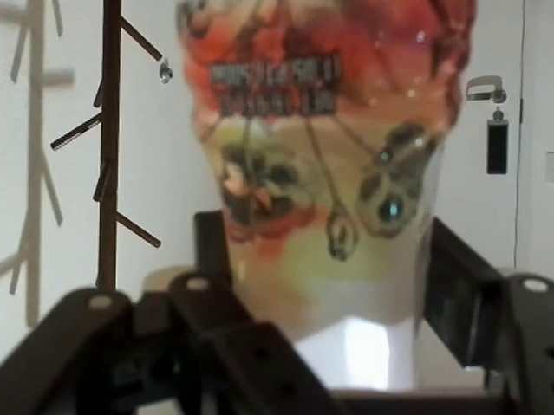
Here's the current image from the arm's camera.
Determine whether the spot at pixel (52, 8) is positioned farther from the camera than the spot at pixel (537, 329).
yes

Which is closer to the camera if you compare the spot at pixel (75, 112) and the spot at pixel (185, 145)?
the spot at pixel (75, 112)

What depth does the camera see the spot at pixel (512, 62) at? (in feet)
8.2 feet

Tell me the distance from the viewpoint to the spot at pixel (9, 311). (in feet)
4.8 feet

